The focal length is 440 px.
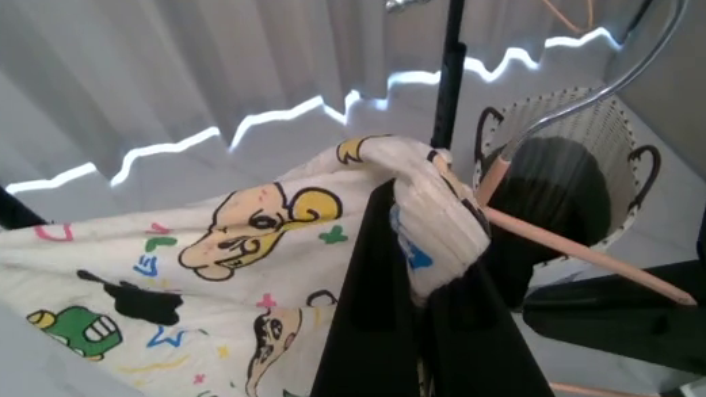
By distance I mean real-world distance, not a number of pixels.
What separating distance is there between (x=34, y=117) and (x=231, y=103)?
0.552 metres

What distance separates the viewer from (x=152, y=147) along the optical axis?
1.549 metres

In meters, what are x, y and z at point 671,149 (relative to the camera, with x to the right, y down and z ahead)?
(1.082, -0.166, 1.452)

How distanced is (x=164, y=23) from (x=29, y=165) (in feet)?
2.294

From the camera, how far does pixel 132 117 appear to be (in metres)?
1.436

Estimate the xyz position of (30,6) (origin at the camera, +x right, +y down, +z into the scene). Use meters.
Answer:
(-0.761, -0.455, 1.066)

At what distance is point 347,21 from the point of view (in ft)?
4.432

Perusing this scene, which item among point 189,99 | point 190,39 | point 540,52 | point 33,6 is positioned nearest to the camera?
point 33,6

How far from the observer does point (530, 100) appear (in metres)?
1.015

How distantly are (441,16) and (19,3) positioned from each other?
115.4 cm

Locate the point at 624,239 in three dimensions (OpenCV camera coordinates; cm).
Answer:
(81.4, 12.2, 128.7)

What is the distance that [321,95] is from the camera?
157.8 centimetres

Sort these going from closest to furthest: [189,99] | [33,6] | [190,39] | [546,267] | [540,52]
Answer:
[546,267], [33,6], [190,39], [189,99], [540,52]

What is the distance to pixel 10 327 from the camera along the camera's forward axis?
123.5cm

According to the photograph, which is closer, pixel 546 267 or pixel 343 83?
pixel 546 267

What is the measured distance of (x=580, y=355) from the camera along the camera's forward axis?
1.106 metres

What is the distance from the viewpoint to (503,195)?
126.6 centimetres

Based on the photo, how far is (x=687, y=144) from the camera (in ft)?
4.606

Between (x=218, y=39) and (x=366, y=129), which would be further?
(x=366, y=129)

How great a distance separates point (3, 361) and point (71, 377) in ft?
0.653

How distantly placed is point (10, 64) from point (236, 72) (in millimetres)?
573

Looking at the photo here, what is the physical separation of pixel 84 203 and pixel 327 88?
884 mm

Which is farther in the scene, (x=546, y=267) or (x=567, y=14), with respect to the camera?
(x=567, y=14)
